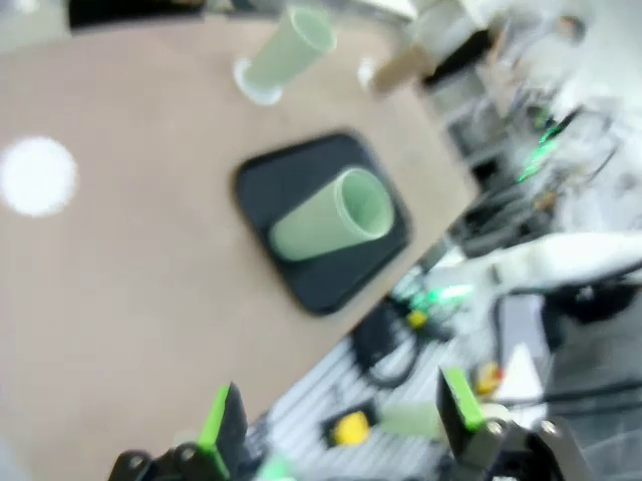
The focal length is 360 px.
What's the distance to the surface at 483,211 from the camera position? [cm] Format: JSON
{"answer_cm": 251.7}
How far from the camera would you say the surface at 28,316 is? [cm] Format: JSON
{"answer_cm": 29.8}
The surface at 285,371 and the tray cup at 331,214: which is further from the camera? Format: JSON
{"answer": "surface at 285,371"}
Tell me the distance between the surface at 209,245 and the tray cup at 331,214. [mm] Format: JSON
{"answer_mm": 170}
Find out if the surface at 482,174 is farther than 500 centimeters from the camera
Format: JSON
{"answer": false}
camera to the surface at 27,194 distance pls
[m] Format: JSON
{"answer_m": 0.322}
